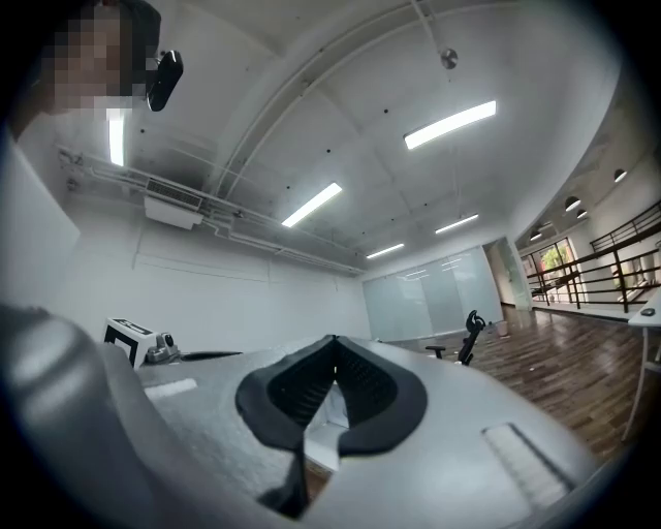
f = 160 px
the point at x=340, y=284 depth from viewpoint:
15.7ft.
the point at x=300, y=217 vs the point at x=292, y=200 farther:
The point at x=292, y=200.
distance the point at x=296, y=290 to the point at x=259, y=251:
4.1ft.
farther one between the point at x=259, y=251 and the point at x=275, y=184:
The point at x=259, y=251.
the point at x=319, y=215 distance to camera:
11.8ft.
